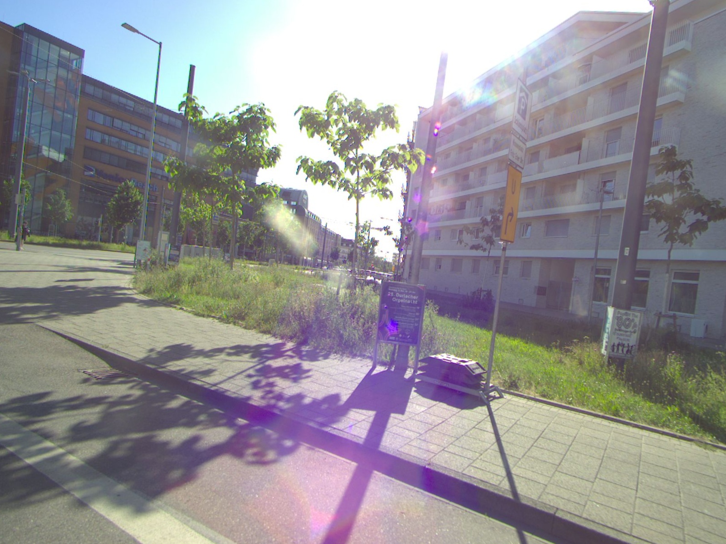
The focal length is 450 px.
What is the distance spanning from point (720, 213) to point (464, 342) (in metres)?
9.48

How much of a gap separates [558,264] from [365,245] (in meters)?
16.9

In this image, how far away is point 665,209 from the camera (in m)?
13.5

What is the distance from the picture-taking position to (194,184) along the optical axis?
14479 millimetres

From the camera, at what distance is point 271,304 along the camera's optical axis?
958 cm

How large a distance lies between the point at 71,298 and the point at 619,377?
11.2 meters

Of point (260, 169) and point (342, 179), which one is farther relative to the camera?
point (260, 169)

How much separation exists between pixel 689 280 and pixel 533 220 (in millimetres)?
12119

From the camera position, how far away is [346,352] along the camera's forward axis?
24.3 feet

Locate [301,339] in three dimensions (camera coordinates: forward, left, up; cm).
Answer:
(792, 107, -115)

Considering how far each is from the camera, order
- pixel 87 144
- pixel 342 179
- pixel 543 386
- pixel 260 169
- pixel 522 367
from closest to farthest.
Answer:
1. pixel 543 386
2. pixel 522 367
3. pixel 342 179
4. pixel 260 169
5. pixel 87 144

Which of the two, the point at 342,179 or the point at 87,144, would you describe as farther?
the point at 87,144

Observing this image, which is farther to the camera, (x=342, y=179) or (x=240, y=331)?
(x=342, y=179)

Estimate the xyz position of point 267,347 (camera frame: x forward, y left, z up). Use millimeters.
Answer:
(7333, 1526, -1176)

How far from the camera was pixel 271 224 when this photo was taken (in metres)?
40.6

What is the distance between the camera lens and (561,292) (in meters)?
32.9

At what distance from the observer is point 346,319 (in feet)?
27.5

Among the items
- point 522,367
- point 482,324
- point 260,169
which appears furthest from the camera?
point 260,169

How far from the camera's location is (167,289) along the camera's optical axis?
1277 cm

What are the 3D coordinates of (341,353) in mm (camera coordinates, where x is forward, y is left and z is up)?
(7338, 344, -1284)

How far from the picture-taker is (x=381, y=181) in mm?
11150

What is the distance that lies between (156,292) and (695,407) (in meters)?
11.7

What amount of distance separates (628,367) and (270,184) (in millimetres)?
11582
